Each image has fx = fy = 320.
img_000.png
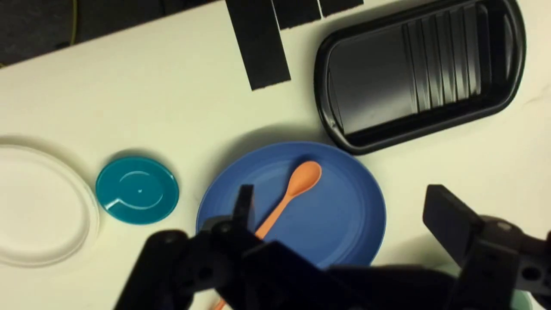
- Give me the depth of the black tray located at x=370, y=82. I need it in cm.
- about 39.7 cm
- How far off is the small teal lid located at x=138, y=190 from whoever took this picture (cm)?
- about 40.2 cm
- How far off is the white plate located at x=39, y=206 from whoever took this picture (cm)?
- about 40.1 cm
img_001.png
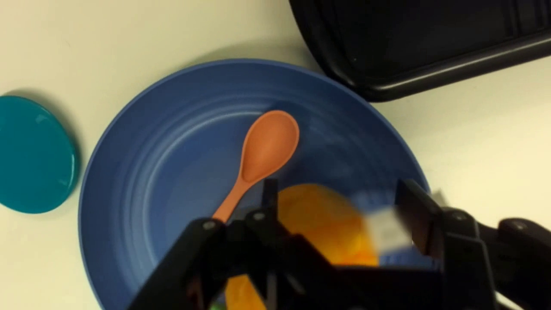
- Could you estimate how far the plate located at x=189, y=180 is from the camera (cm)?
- about 24.7 cm
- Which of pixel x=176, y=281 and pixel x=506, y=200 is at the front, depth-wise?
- pixel x=176, y=281
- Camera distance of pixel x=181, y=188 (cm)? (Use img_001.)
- about 24.9 cm
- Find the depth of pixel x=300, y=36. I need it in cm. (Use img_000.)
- about 37.5 cm
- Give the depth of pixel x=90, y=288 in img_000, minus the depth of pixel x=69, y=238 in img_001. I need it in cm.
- 17.1 cm
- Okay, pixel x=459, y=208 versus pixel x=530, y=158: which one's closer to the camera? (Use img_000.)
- pixel x=459, y=208
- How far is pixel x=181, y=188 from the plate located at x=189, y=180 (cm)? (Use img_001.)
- about 1.0 cm
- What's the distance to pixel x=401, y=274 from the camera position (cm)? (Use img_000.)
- about 9.4 cm
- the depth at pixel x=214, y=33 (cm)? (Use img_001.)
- about 23.4 cm
